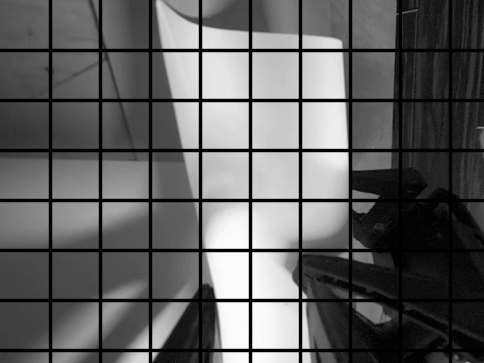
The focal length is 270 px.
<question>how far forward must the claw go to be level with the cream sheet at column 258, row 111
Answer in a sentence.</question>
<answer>Moving straight along its axis, the tool tip reaches the level of the cream sheet at column 258, row 111 after 3.6 centimeters.</answer>
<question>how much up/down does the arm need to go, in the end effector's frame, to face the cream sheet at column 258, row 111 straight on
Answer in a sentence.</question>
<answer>The vertical component of the cream sheet at column 258, row 111's offset from the gripper axis, in the wrist image, is 5.2 centimeters up.</answer>
